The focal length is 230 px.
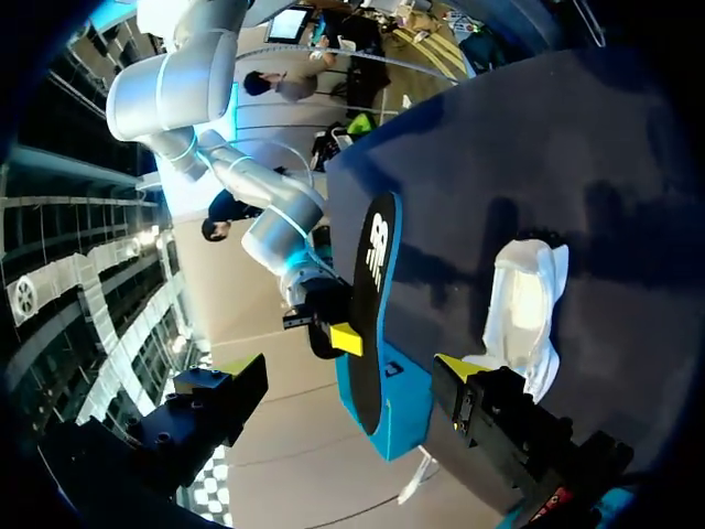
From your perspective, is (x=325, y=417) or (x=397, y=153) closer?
(x=397, y=153)

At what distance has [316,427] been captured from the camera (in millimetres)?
1895

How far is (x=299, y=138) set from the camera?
1.861 meters

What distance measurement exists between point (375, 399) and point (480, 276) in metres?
0.289

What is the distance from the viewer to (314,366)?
8.493 ft

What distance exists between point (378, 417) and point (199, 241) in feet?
7.690

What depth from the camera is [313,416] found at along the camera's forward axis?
203.1cm

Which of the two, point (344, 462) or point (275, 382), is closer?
point (344, 462)

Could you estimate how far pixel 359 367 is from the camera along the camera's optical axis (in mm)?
228

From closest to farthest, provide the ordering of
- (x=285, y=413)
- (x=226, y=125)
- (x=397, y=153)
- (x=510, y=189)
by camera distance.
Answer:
(x=510, y=189) < (x=397, y=153) < (x=226, y=125) < (x=285, y=413)

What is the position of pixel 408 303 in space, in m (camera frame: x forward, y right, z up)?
(0.585, 0.149, -0.086)

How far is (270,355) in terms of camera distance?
2518 millimetres

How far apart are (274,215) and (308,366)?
2.497 meters

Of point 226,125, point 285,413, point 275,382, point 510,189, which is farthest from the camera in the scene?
point 275,382

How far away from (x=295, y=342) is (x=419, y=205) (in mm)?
2610

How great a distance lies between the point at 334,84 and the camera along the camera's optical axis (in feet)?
5.316

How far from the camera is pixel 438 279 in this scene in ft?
1.538

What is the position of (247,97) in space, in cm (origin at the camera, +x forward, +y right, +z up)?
(143.1, -87.5, 146.4)

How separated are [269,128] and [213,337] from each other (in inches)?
93.13

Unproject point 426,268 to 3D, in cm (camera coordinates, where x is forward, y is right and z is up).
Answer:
(50.0, 17.0, 0.4)

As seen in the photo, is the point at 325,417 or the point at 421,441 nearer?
the point at 421,441

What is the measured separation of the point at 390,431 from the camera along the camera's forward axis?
0.474 metres

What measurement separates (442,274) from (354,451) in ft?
6.515
